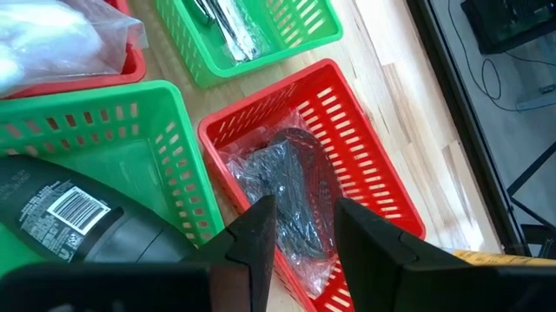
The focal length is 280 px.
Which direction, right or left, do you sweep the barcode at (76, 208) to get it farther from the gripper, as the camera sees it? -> left
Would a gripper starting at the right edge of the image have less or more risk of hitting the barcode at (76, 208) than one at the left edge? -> less
